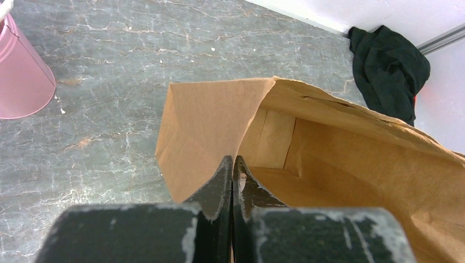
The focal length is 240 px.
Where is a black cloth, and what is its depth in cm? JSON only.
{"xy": [391, 68], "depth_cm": 62.5}
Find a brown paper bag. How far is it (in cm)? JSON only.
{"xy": [241, 118], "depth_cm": 12.5}
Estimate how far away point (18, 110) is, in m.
0.319
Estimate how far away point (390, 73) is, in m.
0.621
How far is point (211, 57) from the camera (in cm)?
48.2
